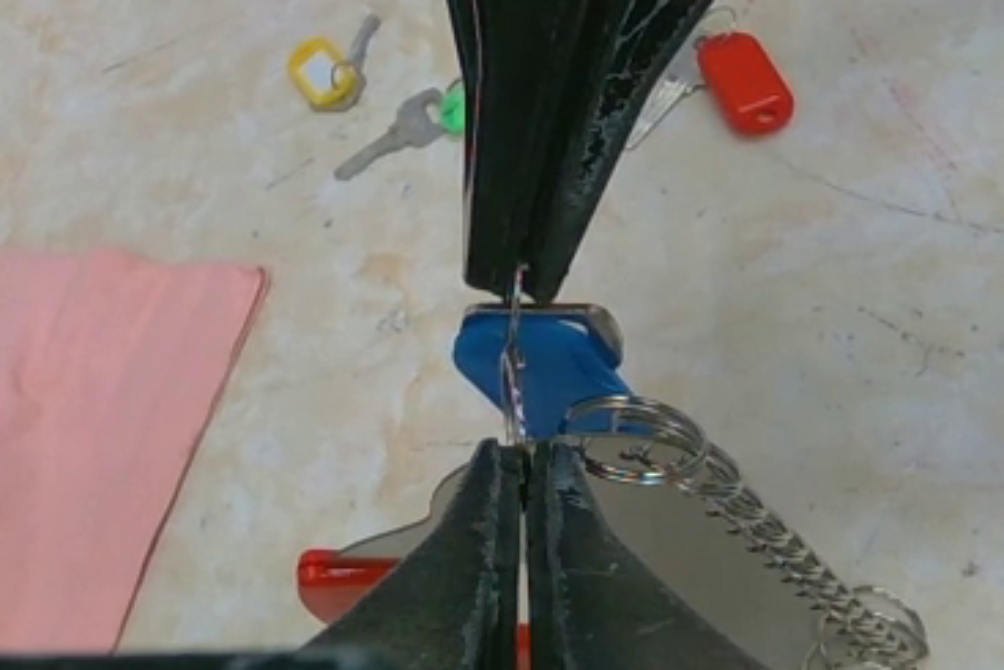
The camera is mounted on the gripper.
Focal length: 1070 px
Between the red key at pixel column 742, row 77 and the bare silver key at pixel column 414, row 129, how far is it (m)? Tell me briefly.

Close to 0.131 m.

How wide should I open the fingers to get around the red key at pixel column 742, row 77 (m)? Tell me briefly.

Somewhere near 0.022 m.

